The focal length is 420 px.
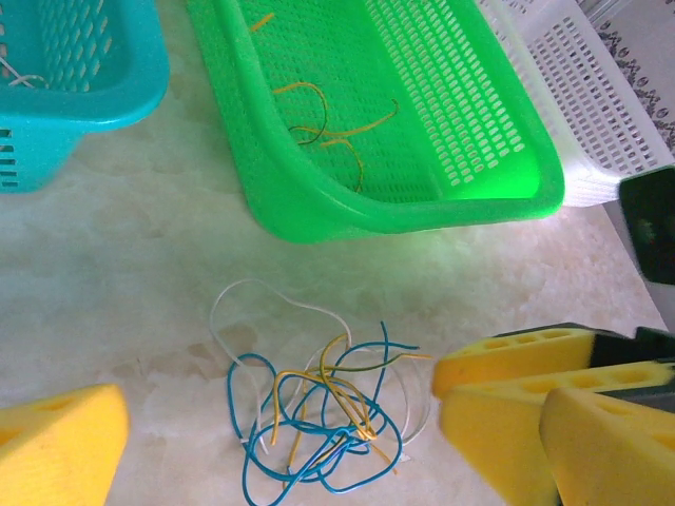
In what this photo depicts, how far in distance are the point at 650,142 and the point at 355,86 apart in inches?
15.12

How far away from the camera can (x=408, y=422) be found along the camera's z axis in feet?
0.881

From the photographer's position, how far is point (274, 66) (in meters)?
0.339

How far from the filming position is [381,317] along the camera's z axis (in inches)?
11.51

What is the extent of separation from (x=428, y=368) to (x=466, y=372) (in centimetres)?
14.0

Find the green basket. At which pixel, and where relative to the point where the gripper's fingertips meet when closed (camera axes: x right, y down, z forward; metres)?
(348, 216), offset (0.007, -0.052, 0.091)

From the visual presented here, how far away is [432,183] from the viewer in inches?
15.09

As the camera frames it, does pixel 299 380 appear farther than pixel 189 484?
Yes

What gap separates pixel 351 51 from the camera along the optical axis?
0.409 metres

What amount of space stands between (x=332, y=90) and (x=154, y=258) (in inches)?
8.89

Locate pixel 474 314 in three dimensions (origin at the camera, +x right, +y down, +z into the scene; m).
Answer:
(0.120, 0.049, 0.346)

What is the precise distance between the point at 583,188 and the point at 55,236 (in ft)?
1.423

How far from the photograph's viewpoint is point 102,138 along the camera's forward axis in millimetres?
240

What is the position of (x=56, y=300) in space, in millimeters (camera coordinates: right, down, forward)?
(-129, 21, 194)

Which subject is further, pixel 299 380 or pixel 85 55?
pixel 299 380

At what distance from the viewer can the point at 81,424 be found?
7.9 cm

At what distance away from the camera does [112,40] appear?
15.8cm
